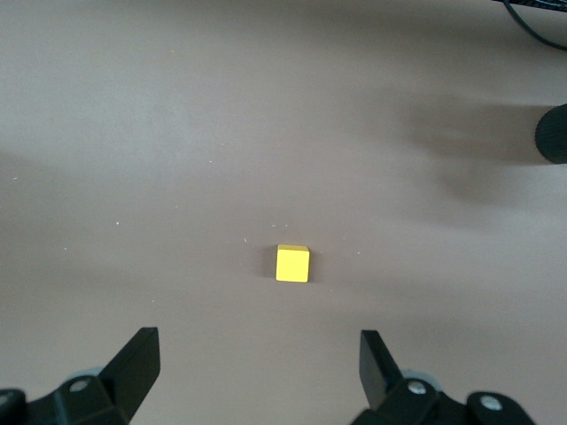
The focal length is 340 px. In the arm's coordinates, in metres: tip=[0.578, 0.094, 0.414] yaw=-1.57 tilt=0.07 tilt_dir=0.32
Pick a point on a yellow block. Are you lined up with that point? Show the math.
Yellow block: pixel (292, 267)
Spot straight below the gripper: (282, 237)
Error right in the image ≈ 0.016 m
Error up in the image ≈ -0.042 m
Image right, in the arm's axes = (cos(yaw), sin(yaw)) = (cos(-1.57), sin(-1.57)) = (0.001, -1.000)
Image up, in the arm's axes = (-sin(yaw), cos(yaw)) = (1.000, 0.001)
Move = error right × image right + error up × image up = 0.016 × (0.001, -1.000) + (-0.042) × (1.000, 0.001) = (-0.042, -0.016) m
New position = tip + move = (0.578, 0.094) + (-0.042, -0.016) = (0.536, 0.078) m
Distance to move = √((-0.042)² + (-0.016)²) = 0.045 m
Lined up (within 0.02 m)? 0.045 ≥ 0.02, so no
